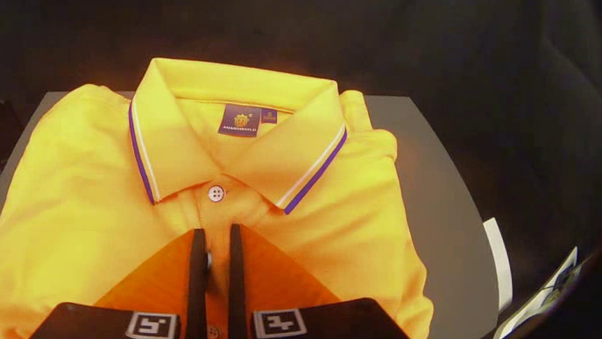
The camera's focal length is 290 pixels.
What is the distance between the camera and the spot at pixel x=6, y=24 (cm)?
28.8 centimetres

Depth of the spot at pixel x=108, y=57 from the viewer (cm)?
47.2 centimetres

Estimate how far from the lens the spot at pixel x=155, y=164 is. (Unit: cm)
16.4 centimetres

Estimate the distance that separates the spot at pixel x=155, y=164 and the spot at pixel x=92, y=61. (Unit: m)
0.532 metres

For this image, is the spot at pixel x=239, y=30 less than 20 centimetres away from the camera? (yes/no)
no

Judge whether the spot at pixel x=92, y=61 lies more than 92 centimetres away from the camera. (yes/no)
no

